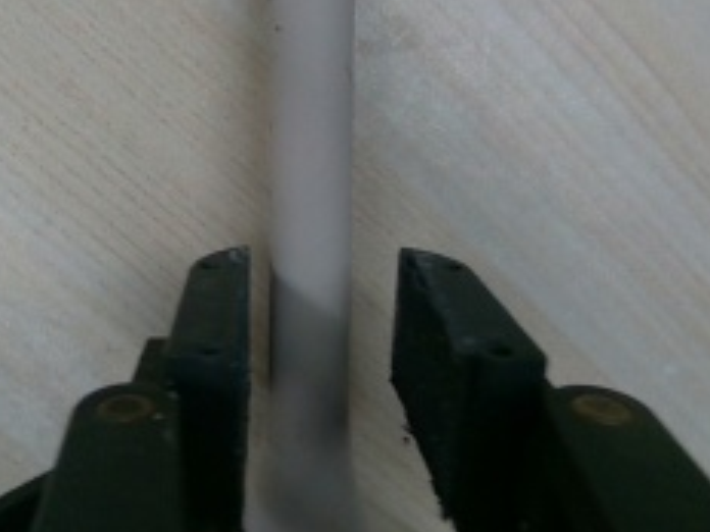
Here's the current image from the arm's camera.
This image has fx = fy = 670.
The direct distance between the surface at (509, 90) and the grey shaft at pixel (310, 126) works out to 52 mm.
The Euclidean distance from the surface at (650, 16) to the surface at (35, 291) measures 124 mm.
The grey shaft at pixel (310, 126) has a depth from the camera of 91 mm.
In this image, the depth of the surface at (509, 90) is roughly 127 mm.
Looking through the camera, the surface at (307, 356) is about 95 mm away.
